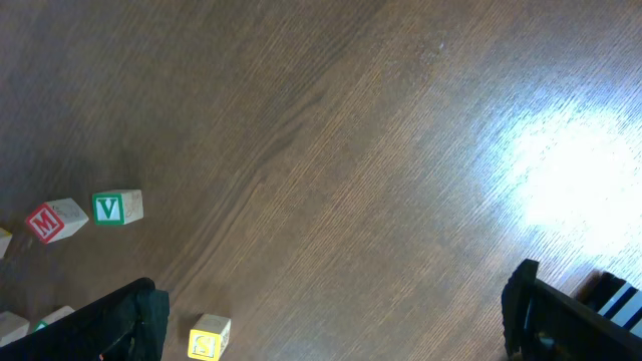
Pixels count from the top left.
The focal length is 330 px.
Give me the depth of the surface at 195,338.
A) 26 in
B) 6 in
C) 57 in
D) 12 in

D)

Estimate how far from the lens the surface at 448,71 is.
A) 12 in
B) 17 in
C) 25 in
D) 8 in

A)

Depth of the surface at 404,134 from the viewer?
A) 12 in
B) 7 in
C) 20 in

A)

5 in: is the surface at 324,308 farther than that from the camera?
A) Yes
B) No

A)

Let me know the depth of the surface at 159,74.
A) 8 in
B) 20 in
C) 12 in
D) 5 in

C)

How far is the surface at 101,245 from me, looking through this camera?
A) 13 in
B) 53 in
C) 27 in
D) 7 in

A)

